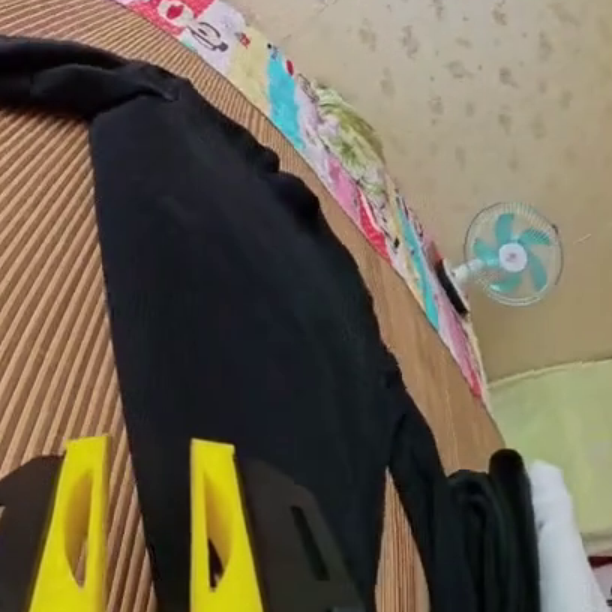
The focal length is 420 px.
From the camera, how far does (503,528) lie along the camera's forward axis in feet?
1.914

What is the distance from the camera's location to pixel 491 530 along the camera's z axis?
0.580 meters

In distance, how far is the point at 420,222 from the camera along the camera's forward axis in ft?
6.403

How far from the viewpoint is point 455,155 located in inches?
68.92

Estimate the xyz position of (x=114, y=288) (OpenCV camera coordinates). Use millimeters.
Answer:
(-130, -17, 278)

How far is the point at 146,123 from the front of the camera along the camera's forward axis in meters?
0.392

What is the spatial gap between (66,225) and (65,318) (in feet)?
0.274

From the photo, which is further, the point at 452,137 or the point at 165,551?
the point at 452,137

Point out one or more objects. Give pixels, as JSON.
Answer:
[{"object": "black long sleeve", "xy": [240, 302]}]

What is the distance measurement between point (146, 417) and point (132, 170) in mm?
227

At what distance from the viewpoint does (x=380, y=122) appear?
65.97 inches

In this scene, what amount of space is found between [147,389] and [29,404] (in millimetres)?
83

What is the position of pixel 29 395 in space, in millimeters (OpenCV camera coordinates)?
(-143, 40, 186)

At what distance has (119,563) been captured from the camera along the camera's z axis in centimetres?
17.2

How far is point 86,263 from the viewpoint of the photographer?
27.3 centimetres

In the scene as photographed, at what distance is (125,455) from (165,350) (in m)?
0.084

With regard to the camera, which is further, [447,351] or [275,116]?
[447,351]

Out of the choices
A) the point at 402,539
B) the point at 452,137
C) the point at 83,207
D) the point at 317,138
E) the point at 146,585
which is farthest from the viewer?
the point at 452,137
